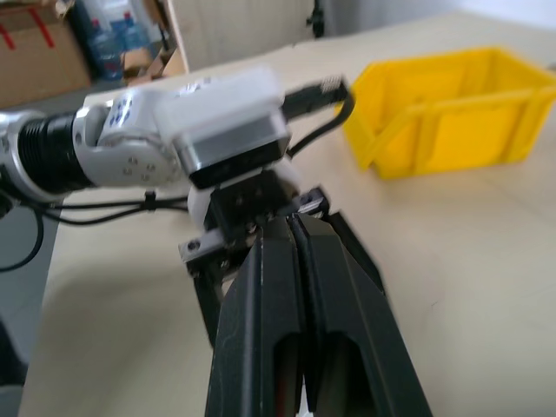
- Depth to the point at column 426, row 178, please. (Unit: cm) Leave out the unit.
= 34
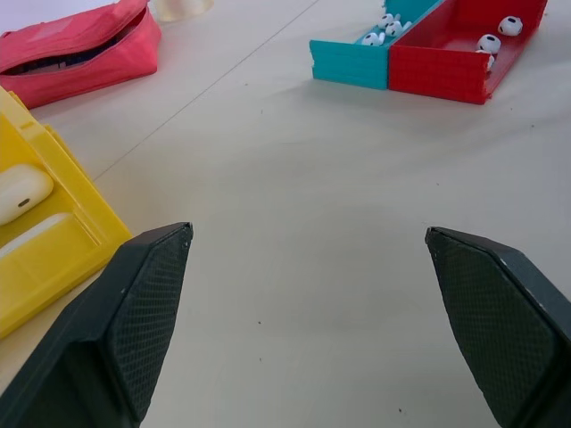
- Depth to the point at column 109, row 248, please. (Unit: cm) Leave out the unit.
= 18
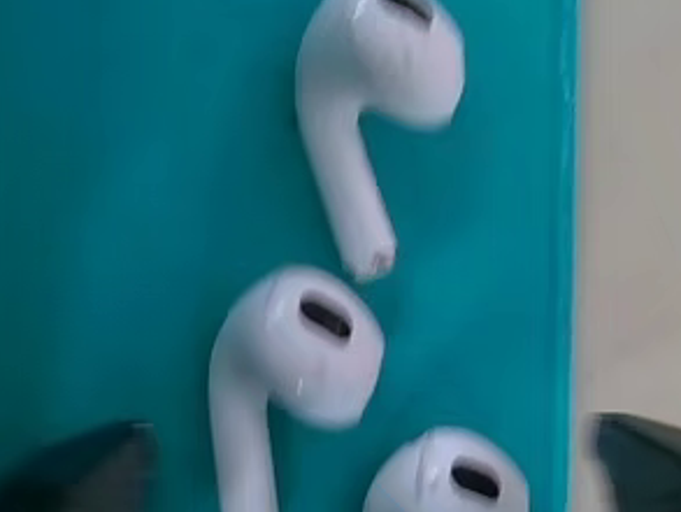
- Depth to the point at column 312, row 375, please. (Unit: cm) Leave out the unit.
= 11
